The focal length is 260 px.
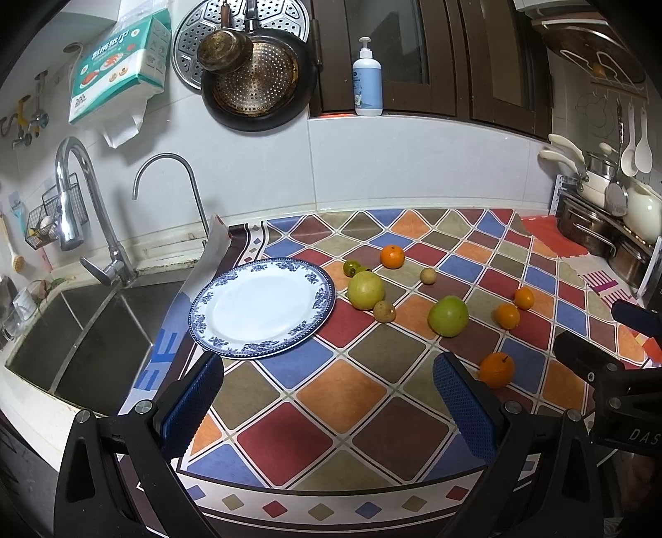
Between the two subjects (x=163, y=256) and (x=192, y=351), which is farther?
(x=163, y=256)

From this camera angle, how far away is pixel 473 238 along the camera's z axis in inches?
19.46

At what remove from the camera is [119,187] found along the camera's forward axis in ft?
1.489

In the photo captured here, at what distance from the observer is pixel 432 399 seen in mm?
222

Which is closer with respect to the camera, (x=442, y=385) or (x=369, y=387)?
(x=442, y=385)

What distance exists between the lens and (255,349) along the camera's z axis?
282 mm

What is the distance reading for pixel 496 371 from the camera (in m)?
0.203

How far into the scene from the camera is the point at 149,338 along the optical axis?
351 millimetres

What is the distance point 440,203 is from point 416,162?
11.6 cm

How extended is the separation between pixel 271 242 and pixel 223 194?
159mm

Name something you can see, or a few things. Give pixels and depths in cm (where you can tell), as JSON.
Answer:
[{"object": "sink", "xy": [79, 344]}, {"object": "green apple", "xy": [448, 317], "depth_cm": 26.8}, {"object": "kiwi", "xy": [384, 311], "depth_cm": 30.8}, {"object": "soap bottle", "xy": [367, 79], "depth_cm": 39.1}, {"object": "yellow-green apple", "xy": [365, 290], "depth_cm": 32.0}, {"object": "empty blue-rimmed white plate", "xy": [261, 308], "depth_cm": 35.6}]

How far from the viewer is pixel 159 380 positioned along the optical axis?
268mm

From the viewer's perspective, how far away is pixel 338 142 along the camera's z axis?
1.532 ft

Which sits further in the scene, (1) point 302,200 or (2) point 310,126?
(1) point 302,200

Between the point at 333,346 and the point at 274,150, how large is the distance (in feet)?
1.330

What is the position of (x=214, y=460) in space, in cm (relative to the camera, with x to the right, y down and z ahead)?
(-10.8, 16.9, 17.9)

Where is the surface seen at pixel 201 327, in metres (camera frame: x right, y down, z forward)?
(-0.177, 0.064, 0.321)

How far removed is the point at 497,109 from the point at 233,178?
0.709 m
